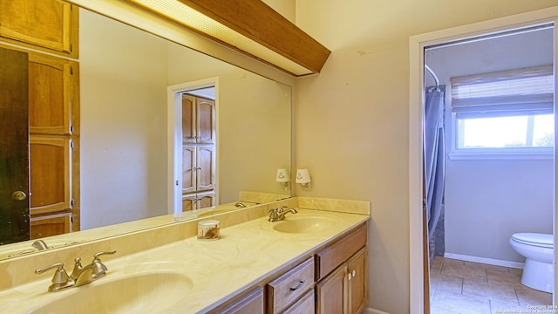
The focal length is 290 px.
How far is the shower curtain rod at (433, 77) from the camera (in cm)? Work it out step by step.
Opposite edges: (425, 64), (438, 87)
Real span ≈ 27.2 cm
Apparent span = √((438 - 425)² + (87 - 64)²) = 26 px
Distance from the camera = focal length · real span / apparent span = 290 · 27.2 / 26 = 303.4 cm
